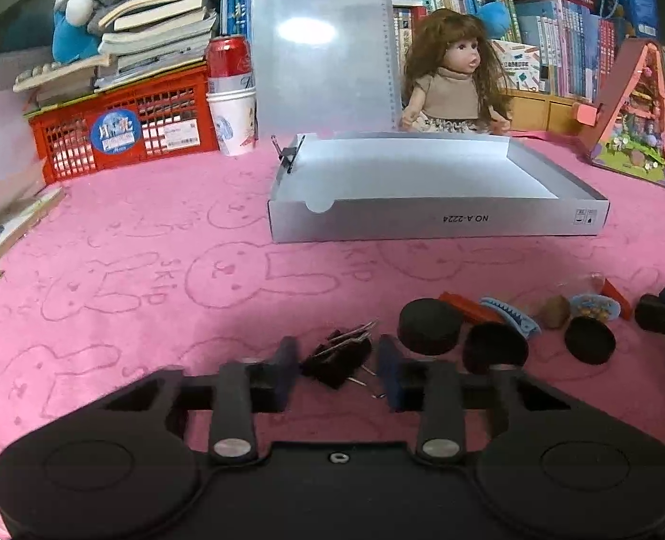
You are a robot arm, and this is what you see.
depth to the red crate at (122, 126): 0.497 meters
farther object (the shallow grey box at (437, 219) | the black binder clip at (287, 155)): the black binder clip
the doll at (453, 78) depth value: 0.475 meters
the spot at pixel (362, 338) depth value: 0.173 meters
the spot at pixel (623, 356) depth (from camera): 0.153 meters
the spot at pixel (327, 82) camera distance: 0.489 meters
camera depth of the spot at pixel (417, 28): 0.456 meters
